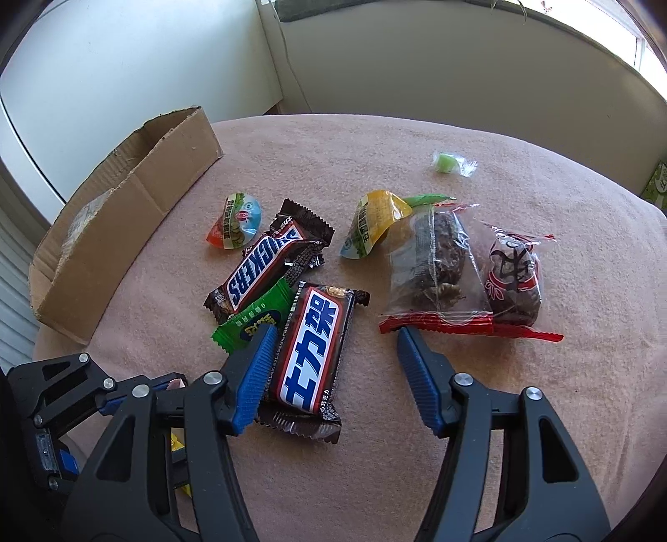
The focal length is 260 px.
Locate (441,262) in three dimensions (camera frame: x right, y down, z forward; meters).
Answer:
(0.048, 0.000, 0.108)

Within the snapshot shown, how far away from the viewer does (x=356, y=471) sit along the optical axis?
8.6 centimetres

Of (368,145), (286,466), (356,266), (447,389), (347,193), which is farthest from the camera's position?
(368,145)

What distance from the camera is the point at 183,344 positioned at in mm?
131

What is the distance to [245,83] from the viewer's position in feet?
1.615

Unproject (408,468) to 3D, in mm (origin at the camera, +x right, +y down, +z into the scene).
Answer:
(33, 91, 83)

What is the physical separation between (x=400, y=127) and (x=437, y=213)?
0.148 metres

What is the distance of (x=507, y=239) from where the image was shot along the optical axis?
0.346ft

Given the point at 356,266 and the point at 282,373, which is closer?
the point at 282,373

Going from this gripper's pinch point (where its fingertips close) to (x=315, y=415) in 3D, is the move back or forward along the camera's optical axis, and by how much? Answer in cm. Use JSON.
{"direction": "back", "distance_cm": 3.7}

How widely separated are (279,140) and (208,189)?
0.087 m

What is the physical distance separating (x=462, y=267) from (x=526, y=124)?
610 mm

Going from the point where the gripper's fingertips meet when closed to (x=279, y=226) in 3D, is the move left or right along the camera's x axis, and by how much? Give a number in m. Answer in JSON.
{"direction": "left", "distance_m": 0.032}

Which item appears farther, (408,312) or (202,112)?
(202,112)

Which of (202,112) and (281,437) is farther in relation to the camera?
(202,112)

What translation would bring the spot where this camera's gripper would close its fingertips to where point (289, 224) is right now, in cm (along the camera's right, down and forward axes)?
(-2.7, -5.8, 1.1)

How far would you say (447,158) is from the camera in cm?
16.8

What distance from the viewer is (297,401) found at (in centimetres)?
9.1

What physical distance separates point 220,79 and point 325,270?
0.556 meters

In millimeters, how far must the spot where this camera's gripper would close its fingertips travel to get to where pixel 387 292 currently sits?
35

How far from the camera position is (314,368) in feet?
0.327

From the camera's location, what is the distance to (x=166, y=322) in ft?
0.462

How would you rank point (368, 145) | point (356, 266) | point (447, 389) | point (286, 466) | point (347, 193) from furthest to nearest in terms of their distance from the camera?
1. point (368, 145)
2. point (347, 193)
3. point (356, 266)
4. point (286, 466)
5. point (447, 389)

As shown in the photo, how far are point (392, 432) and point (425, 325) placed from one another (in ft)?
0.170

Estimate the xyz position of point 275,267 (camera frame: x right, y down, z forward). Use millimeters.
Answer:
(-30, 2, 126)

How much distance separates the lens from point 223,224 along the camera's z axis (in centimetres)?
16.1
